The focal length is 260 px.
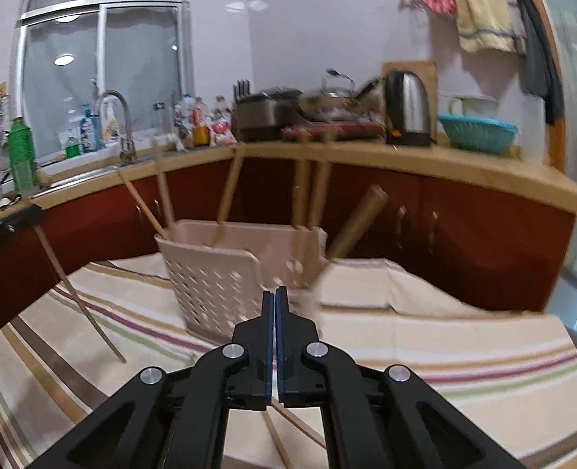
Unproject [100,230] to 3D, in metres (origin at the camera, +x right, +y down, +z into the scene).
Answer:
(-0.597, -0.013, 0.685)

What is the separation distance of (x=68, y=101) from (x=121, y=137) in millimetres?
471

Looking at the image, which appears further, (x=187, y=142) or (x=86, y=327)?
(x=187, y=142)

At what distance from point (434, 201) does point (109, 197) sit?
898 mm

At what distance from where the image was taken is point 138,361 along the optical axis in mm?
274

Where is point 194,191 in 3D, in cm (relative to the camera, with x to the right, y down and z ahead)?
(-34.2, -15.9, 90.9)

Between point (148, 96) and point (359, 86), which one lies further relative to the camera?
point (148, 96)

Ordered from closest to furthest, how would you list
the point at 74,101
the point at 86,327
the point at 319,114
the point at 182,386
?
the point at 182,386 → the point at 86,327 → the point at 319,114 → the point at 74,101

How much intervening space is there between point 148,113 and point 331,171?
125.4 centimetres

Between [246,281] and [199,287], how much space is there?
0.07 metres

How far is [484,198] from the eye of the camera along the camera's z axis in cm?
41.5

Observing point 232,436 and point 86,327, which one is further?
point 86,327

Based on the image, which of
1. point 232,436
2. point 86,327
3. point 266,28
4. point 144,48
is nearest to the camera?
point 232,436

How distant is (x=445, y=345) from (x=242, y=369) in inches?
12.24

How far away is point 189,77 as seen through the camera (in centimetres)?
130.6

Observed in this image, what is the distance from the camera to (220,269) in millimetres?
252

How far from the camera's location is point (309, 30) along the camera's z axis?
3.674 ft

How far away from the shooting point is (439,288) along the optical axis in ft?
1.80

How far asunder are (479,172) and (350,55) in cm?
98.1

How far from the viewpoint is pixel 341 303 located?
0.39 metres

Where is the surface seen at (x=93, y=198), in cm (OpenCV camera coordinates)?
(-60.2, -11.3, 64.5)

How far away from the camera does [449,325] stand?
0.983ft

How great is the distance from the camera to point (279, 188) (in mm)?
867
